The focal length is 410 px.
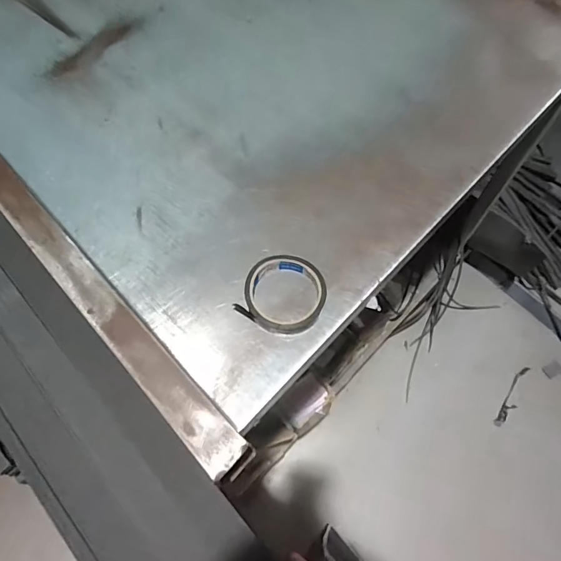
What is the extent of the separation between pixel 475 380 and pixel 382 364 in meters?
0.281

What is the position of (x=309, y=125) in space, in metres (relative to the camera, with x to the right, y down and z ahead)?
(0.042, -0.225, 0.594)

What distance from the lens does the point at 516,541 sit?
43.03 inches

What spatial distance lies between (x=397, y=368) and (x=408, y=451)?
234mm

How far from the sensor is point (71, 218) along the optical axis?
531mm

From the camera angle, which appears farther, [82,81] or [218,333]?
[82,81]

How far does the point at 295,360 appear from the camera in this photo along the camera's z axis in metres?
0.449

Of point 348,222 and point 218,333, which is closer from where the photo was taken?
point 218,333

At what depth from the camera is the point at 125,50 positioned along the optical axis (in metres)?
0.687

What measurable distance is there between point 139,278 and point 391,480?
1003 mm

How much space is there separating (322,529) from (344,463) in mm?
175

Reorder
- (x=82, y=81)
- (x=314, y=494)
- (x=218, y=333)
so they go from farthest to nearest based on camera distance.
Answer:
(x=314, y=494)
(x=82, y=81)
(x=218, y=333)

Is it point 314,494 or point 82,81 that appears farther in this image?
point 314,494

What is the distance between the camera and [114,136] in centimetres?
59.4

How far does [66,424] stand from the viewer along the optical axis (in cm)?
36.2

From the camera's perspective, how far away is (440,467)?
117.9 cm

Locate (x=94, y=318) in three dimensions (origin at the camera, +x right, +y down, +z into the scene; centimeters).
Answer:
(-17.6, 3.6, 38.9)

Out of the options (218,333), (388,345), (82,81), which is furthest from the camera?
(388,345)

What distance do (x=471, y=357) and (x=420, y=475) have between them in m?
0.381

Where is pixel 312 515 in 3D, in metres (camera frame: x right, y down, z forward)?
(0.084, 0.628, 1.093)

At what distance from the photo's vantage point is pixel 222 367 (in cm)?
44.4

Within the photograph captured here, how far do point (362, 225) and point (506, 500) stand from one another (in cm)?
104.4

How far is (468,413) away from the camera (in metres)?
1.209
